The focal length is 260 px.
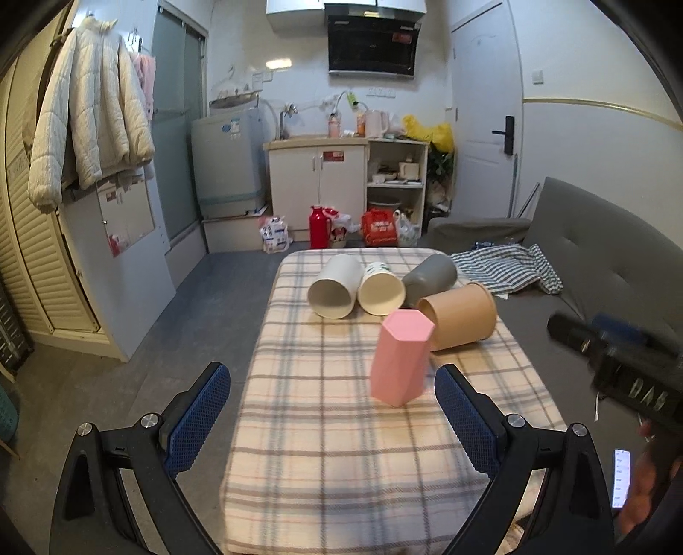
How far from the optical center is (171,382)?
0.877m

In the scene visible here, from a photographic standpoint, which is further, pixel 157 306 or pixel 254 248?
pixel 254 248

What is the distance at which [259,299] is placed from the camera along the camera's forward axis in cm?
139.2

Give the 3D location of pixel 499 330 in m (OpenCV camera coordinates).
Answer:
(0.272, 0.061, 0.363)

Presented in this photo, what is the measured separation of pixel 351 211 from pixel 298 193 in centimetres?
42.1

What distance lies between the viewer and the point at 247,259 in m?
1.810

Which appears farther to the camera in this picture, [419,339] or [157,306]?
[157,306]

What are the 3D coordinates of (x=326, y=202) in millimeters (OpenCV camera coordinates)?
(-43, -672, 1875)

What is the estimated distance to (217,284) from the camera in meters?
1.538

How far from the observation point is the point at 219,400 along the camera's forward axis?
0.305 ft

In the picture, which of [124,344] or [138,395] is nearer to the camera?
[138,395]

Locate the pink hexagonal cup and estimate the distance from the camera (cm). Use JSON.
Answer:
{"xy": [401, 355], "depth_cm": 23.7}

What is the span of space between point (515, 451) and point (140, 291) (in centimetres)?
145.1

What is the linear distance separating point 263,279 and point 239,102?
1.532 m

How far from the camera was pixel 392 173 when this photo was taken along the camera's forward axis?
197.3 cm

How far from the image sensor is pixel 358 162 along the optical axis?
172.5cm

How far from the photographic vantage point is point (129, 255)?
980 millimetres

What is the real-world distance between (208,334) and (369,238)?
1246 mm
